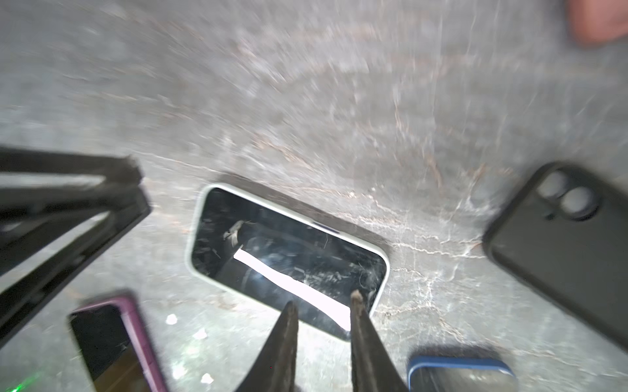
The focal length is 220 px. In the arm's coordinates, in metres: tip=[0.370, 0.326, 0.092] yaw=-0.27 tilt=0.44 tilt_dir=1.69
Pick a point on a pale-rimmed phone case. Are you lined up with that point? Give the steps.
Pale-rimmed phone case: at (379, 247)
Going straight down, the gripper lands at: (336, 254)
Offset right in the picture ≈ 0.032 m
Offset up in the picture ≈ 0.004 m
Picture right, in the arm's axes = (cos(yaw), sin(yaw)) = (cos(-0.27), sin(-0.27)) = (0.964, -0.267)
Picture up, in the arm's axes = (-sin(yaw), cos(yaw)) = (0.267, 0.964)
Move = offset right * picture right + offset up * picture up = 0.032 * (0.964, -0.267) + 0.004 * (0.267, 0.964) = (0.032, -0.005) m
New position = tip + move = (0.370, 0.326) + (0.032, -0.005) = (0.402, 0.321) m
Distance to move = sqrt(0.032^2 + (-0.005)^2) = 0.032 m
Lined up (within 0.02 m)? 0.032 >= 0.02, so no
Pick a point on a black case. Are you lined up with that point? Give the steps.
Black case: at (560, 244)
Going straight down, the gripper lands at: (336, 254)
Offset right in the picture ≈ 0.146 m
Offset up in the picture ≈ 0.012 m
Picture right, in the arm's axes = (cos(yaw), sin(yaw)) = (cos(-0.27), sin(-0.27)) = (0.964, -0.267)
Picture up, in the arm's axes = (-sin(yaw), cos(yaw)) = (0.267, 0.964)
Move = offset right * picture right + offset up * picture up = 0.146 * (0.964, -0.267) + 0.012 * (0.267, 0.964) = (0.144, -0.027) m
New position = tip + move = (0.370, 0.326) + (0.144, -0.027) = (0.514, 0.299) m
Distance to move = sqrt(0.144^2 + (-0.027)^2) = 0.147 m
Lined up (within 0.02 m)? 0.147 >= 0.02, so no
